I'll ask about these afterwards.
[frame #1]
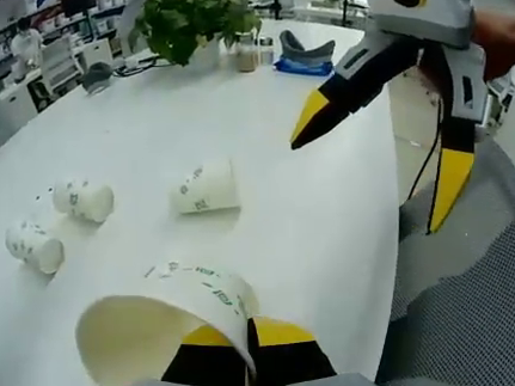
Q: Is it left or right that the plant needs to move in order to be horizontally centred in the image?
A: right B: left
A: A
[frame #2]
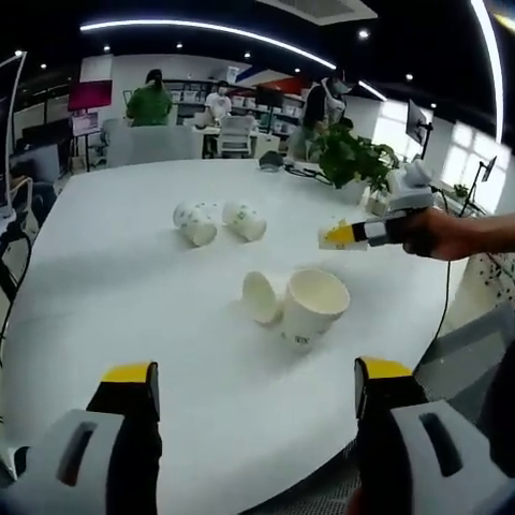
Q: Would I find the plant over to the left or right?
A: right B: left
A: A
